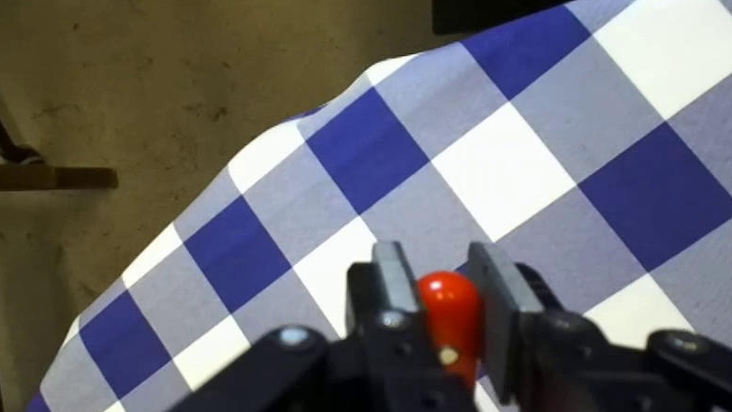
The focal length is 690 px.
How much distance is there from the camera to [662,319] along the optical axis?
28.1cm

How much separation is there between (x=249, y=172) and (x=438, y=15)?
29.73 inches

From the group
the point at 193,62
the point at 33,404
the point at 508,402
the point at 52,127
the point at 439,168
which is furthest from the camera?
the point at 52,127

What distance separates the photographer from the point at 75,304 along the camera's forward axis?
1235 millimetres

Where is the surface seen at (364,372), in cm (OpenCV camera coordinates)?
(0.0, 2.9, 11.9)

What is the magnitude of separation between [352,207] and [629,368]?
206mm

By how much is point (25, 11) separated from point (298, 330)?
4.493 feet

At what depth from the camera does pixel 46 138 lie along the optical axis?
1.250 m

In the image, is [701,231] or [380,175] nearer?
[701,231]

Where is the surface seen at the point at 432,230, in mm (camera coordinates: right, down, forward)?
(29, 11, 306)

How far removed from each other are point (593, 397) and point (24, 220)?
4.440 ft

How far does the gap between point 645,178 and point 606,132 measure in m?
0.024

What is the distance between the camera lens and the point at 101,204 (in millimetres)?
1218

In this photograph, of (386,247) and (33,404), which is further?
(33,404)

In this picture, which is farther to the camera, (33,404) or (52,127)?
(52,127)

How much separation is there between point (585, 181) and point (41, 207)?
1.197m

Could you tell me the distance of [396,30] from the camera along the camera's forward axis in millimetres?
1072

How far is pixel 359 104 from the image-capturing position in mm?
314

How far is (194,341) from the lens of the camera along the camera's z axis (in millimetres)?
339

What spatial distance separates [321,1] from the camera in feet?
3.626

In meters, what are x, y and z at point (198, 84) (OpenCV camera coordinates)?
(-0.288, -0.209, 1.165)

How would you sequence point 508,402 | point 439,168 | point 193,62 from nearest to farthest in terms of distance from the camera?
point 508,402, point 439,168, point 193,62

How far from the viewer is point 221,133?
3.785 ft
